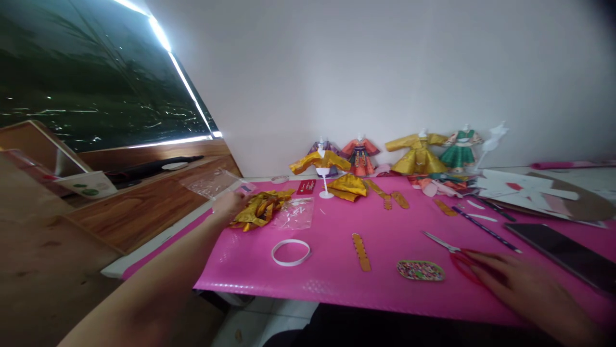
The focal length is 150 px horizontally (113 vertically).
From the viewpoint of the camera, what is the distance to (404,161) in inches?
24.76

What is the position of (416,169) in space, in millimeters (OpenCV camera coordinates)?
(474, -40, 691)

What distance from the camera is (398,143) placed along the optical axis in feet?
2.083

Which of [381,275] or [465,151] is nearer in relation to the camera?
[381,275]

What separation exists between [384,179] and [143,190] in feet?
2.856

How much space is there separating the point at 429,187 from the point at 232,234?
2.214 ft

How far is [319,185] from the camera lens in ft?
2.283

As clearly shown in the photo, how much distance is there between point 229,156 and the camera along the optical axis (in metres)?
0.814

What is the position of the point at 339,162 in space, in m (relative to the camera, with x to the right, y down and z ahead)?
(0.087, -0.060, 0.510)

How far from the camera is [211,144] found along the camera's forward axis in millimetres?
828

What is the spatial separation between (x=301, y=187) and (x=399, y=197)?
39.2cm

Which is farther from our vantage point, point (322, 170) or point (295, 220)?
point (322, 170)

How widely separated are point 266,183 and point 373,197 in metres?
0.517

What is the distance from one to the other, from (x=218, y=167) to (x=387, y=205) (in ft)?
2.527

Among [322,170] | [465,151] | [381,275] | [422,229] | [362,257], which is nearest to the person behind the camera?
[381,275]

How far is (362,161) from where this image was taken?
0.677m

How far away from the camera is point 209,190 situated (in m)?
0.590

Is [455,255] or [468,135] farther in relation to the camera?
[468,135]

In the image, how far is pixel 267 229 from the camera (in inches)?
17.52

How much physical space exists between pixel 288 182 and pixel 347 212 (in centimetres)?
39.9

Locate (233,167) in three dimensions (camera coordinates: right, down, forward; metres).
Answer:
(-0.443, -0.058, 0.829)

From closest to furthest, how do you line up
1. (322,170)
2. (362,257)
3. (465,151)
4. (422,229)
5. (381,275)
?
(381,275)
(362,257)
(422,229)
(322,170)
(465,151)

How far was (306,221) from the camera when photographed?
0.459 metres
